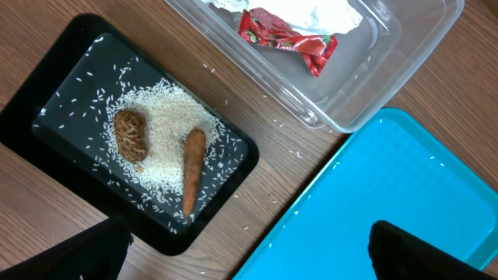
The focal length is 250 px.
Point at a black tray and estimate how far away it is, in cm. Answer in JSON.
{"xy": [50, 148], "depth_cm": 32.8}
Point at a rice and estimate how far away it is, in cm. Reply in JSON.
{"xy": [173, 113], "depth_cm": 33.5}
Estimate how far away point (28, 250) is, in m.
0.344
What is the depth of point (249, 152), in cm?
35.1
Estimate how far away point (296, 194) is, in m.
0.368
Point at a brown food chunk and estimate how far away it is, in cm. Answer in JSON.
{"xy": [130, 121], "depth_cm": 30.9}
